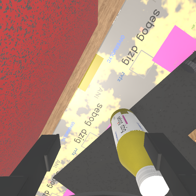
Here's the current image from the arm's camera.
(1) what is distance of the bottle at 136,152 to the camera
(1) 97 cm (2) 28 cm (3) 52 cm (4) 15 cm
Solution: (4)
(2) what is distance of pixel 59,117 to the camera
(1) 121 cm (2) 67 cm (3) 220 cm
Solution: (1)
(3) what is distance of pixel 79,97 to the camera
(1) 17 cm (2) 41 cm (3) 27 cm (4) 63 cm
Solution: (3)
